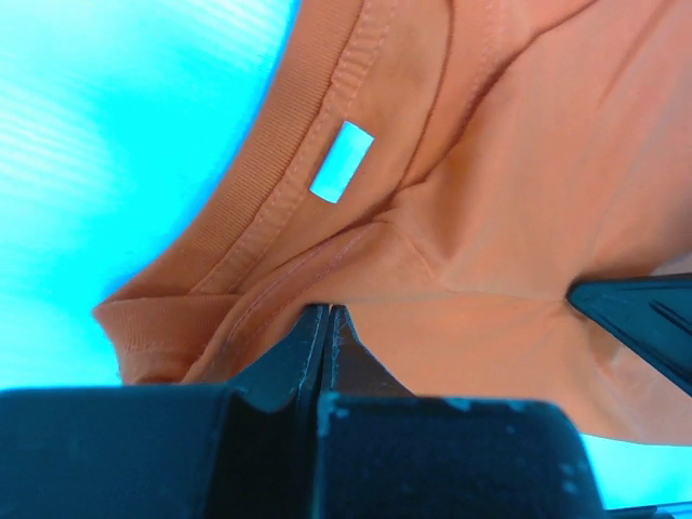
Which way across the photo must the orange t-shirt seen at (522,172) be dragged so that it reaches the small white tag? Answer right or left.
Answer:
left
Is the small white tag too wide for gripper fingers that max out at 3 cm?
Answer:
no
